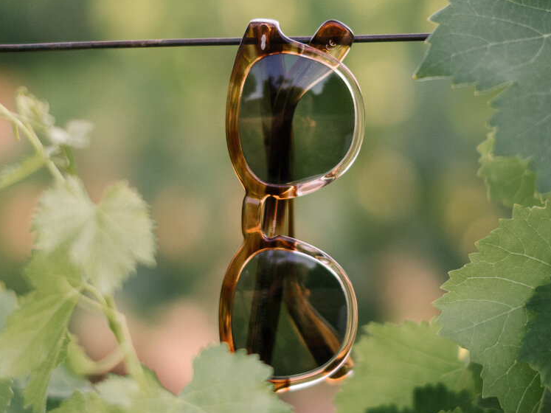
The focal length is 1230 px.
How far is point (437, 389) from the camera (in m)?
0.54
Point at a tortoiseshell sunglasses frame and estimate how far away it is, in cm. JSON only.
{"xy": [279, 198], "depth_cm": 49.8}
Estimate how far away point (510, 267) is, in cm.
44.6
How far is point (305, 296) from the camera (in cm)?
49.6
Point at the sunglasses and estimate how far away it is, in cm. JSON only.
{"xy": [274, 171], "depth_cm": 48.7}
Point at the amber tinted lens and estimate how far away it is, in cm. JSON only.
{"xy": [294, 119], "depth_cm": 48.1}
